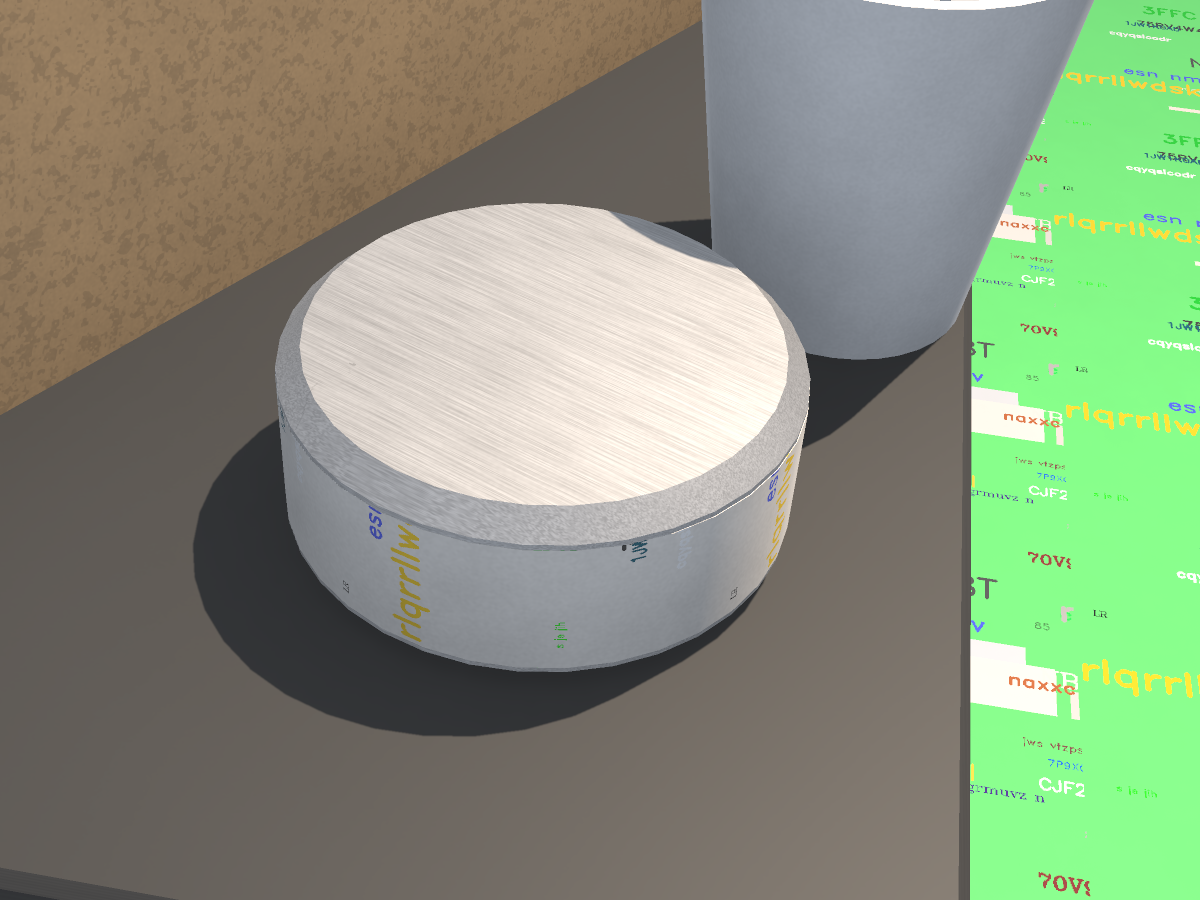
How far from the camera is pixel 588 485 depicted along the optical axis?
9.65 inches

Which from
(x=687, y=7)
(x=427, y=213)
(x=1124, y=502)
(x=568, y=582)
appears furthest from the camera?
(x=1124, y=502)

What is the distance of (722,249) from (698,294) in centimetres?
5.1

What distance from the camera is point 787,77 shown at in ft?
0.938

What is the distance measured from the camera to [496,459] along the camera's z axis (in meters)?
0.248

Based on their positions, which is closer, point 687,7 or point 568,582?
point 568,582

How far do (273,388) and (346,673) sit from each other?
0.231 feet

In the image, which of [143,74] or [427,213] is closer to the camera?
[143,74]

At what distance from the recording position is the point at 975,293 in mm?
1616

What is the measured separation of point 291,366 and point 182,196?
0.066 metres

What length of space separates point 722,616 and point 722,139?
9.3cm

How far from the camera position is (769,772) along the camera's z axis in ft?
0.828

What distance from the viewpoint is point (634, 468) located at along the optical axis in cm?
24.9

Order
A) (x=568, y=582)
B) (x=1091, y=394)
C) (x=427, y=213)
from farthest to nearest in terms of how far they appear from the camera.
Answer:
1. (x=1091, y=394)
2. (x=427, y=213)
3. (x=568, y=582)

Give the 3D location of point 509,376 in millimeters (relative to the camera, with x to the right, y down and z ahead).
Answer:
(-14, -11, 263)

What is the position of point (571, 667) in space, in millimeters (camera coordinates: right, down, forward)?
(-4, 33, 259)

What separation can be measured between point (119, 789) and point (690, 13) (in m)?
0.254

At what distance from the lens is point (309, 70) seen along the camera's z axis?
0.324 meters

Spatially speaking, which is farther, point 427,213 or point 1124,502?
point 1124,502

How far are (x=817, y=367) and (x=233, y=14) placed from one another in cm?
12.5

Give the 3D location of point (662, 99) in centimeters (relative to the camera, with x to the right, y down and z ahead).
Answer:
(1.5, -8.2, 39.7)

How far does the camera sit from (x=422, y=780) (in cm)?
24.8

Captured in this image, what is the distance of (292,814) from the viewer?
0.242 metres
